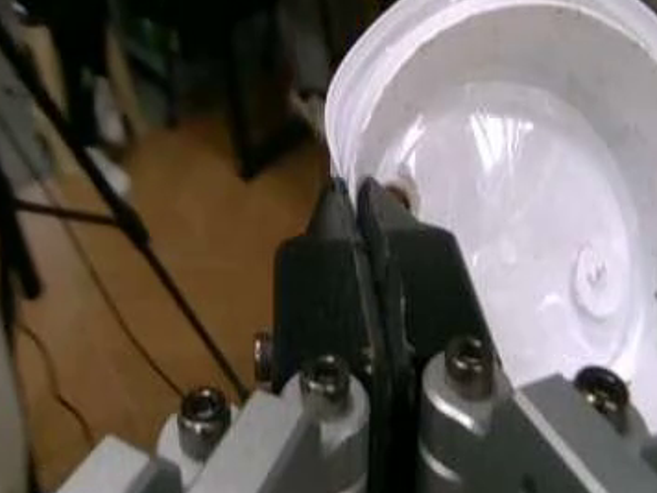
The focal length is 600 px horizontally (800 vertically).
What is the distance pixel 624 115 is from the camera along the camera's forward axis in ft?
0.487

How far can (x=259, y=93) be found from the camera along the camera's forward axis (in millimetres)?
2092

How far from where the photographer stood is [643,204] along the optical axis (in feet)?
0.489

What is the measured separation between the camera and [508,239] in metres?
0.151

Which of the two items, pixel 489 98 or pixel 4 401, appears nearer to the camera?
pixel 489 98

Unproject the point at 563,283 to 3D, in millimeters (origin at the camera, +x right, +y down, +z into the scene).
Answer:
(57, 7, 149)

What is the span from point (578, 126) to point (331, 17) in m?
1.858

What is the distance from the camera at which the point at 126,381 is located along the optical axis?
1525mm

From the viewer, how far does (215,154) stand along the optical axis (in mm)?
2258

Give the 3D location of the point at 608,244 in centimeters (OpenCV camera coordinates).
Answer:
(6.8, -0.1, 15.0)

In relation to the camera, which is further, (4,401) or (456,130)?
(4,401)

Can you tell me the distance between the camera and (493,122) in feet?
0.505

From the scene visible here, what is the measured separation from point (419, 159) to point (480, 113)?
1.8 cm

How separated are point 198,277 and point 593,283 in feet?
5.505

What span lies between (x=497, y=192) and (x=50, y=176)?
2.473 metres

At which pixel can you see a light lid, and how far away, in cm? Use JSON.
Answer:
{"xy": [573, 226], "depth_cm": 15.0}

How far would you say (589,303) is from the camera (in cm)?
14.9
